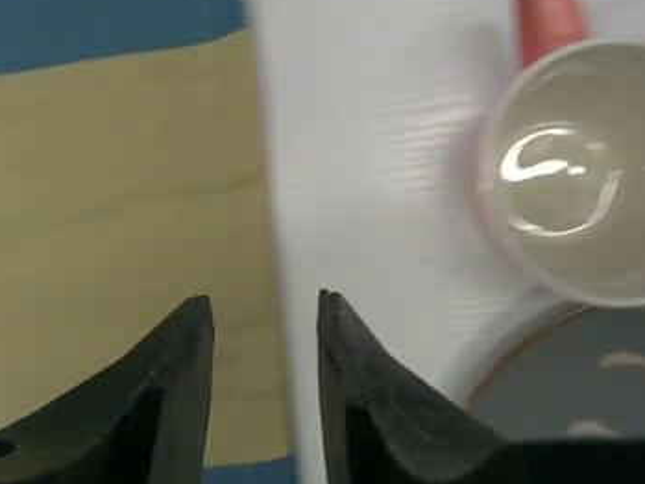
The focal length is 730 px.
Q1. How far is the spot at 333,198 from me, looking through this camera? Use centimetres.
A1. I'd say 33.1 centimetres.

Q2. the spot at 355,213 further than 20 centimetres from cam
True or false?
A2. true

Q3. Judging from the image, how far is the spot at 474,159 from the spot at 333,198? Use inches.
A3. Around 2.5 inches.

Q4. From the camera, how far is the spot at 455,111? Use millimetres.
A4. Approximately 325 millimetres.

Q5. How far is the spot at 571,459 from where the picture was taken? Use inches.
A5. Approximately 1.4 inches.

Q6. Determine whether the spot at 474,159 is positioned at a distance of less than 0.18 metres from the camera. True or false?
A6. false

